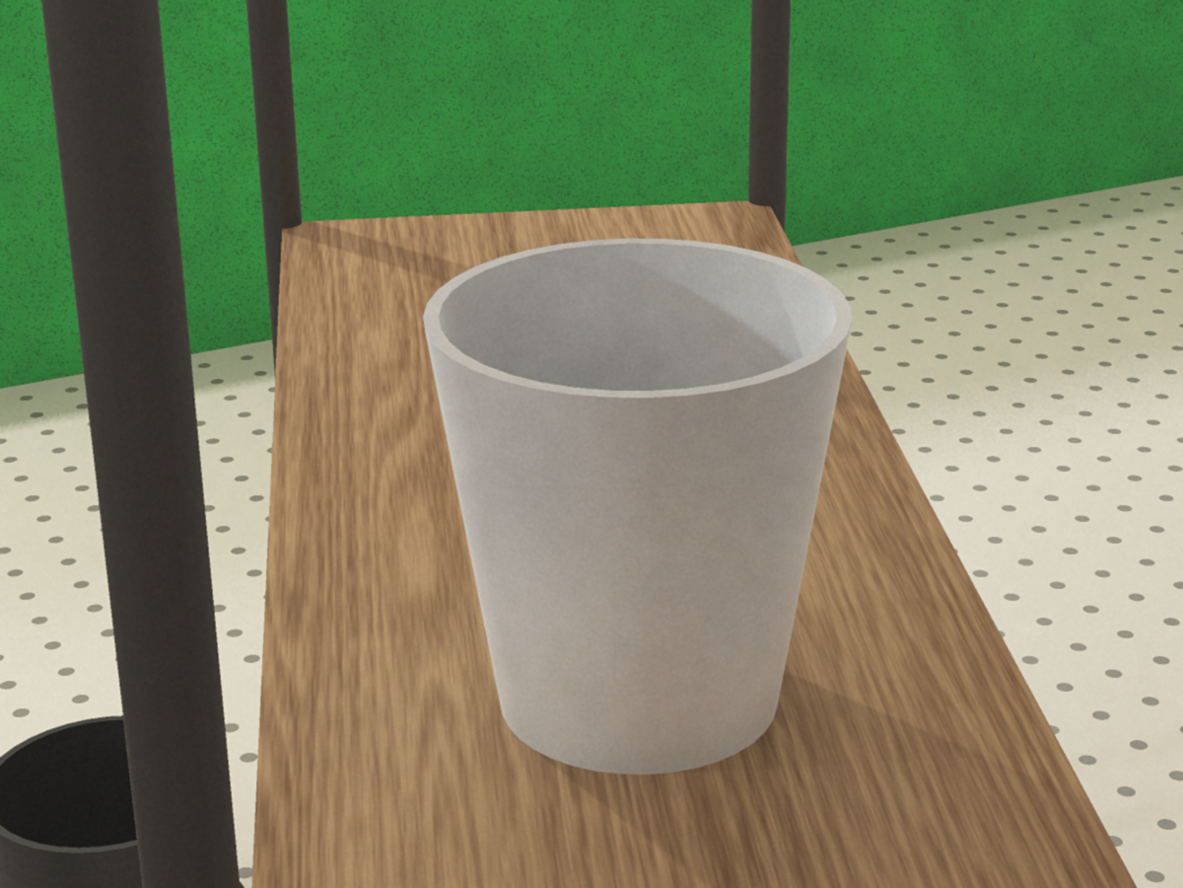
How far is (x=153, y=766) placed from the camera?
0.949 ft

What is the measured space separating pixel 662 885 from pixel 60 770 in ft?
1.586

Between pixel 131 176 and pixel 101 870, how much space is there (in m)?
0.565

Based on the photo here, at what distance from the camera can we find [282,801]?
0.447 m

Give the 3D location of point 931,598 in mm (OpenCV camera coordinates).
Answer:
(76, 35, 518)

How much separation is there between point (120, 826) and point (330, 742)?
43.5 centimetres

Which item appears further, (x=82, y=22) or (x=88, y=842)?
(x=88, y=842)

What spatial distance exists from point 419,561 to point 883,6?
3.436ft

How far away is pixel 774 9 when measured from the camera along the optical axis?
2.407 feet

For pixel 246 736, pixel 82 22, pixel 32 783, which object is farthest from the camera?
pixel 246 736

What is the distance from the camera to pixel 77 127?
0.255 meters

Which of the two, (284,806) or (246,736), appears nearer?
(284,806)

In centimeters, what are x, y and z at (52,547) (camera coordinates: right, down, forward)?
(-27.2, 5.2, 116.4)

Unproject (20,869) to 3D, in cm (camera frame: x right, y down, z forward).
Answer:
(-19.6, 14.6, 78.8)

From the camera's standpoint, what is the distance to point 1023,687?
1.584 ft

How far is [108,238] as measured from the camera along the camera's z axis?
0.259m

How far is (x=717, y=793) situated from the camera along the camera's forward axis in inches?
17.64

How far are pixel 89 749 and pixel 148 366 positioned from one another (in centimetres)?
61.8

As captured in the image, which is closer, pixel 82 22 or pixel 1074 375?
pixel 82 22

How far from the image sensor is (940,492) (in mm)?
1208

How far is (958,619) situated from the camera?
0.509 m

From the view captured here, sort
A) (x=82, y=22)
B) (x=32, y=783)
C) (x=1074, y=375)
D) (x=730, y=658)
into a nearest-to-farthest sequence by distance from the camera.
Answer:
(x=82, y=22) → (x=730, y=658) → (x=32, y=783) → (x=1074, y=375)

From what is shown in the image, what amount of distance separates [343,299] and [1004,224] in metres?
0.969
